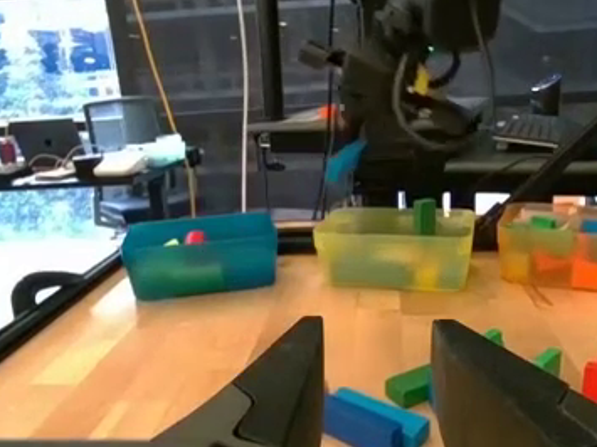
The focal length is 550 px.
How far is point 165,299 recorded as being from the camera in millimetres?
651

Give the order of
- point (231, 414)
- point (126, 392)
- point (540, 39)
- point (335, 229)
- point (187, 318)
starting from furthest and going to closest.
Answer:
point (540, 39) → point (335, 229) → point (187, 318) → point (126, 392) → point (231, 414)

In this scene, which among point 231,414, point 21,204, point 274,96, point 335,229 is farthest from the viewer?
point 21,204

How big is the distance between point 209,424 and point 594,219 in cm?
70.0

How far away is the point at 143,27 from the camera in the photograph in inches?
125.44

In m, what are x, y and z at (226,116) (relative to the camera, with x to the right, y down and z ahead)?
(-0.425, -0.628, 3.275)

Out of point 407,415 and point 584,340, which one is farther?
point 584,340

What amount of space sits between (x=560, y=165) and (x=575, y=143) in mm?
32

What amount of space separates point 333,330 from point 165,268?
0.220 meters

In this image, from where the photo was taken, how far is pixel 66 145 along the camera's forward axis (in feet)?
8.064

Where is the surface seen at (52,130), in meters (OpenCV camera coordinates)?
(-1.090, -0.413, 2.473)

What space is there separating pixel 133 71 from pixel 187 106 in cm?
37.9

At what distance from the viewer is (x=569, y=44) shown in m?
2.953

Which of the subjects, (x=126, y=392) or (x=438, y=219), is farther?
(x=438, y=219)

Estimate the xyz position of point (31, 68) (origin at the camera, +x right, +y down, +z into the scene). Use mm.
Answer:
(-1599, -928, 3345)

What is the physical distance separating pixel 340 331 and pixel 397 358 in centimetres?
7.4

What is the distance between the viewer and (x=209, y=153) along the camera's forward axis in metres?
3.327

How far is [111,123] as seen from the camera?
10.884ft

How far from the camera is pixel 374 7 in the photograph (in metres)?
0.719

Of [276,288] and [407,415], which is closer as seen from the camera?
[407,415]

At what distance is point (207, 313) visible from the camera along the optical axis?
23.81 inches

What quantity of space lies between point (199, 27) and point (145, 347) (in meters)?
2.954

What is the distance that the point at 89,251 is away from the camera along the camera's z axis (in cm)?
321.7
